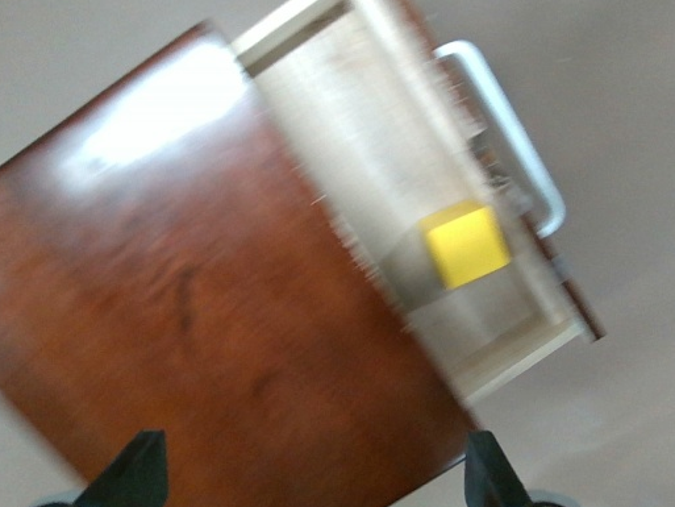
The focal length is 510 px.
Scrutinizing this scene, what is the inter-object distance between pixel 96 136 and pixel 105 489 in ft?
0.802

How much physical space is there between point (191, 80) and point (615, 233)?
0.474 metres

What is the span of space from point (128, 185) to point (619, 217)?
49.8 centimetres

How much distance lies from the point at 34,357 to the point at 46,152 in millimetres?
134

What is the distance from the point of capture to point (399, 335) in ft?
1.130

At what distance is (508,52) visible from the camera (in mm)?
508

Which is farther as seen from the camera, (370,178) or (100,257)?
(370,178)

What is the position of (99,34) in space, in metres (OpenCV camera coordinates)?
(-0.227, -0.208, 0.488)

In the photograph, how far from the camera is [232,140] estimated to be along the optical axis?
0.312 metres

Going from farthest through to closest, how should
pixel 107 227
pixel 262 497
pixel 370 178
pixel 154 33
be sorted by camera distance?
pixel 154 33
pixel 370 178
pixel 262 497
pixel 107 227

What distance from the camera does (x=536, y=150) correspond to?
53.1 centimetres

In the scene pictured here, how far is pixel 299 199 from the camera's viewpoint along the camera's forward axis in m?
0.322

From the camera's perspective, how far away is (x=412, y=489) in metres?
0.374

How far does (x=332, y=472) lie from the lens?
366mm

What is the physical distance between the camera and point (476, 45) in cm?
50.5

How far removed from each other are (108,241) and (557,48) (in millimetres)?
456

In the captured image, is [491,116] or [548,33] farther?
[548,33]

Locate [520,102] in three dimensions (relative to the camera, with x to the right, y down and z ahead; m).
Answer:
(0.188, -0.155, 0.519)

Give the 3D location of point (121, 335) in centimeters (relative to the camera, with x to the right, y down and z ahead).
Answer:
(-14.2, 5.4, 33.5)

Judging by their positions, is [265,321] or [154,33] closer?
[265,321]

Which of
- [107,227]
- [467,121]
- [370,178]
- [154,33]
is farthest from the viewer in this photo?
[154,33]

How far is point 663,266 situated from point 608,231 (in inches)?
3.23

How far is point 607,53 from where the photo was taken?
0.512 m
